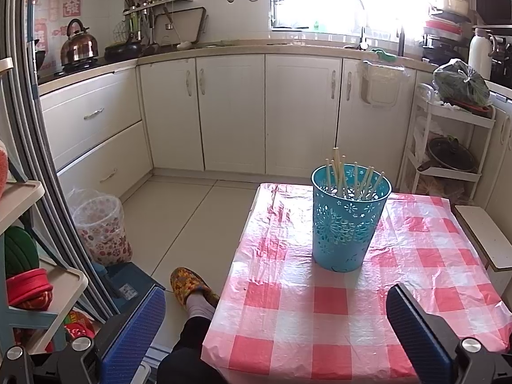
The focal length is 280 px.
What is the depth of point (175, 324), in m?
0.846
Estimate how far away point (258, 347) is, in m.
0.349
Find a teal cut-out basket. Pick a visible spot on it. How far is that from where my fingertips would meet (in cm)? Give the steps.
Where the fingertips would meet: pixel (273, 280), depth ≈ 13.1 cm
Teal cut-out basket: pixel (344, 224), depth ≈ 41.3 cm
Forward = object depth - fingertip depth = 41.3 - 13.1 = 28.2 cm
Right of the fingertips ≈ 10.8 cm
Down from the fingertips ≈ -1.2 cm
Total distance = √(forward² + right² + down²) = √(28.2² + 10.8² + (-1.2)²) = 30.2 cm
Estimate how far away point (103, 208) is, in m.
0.990
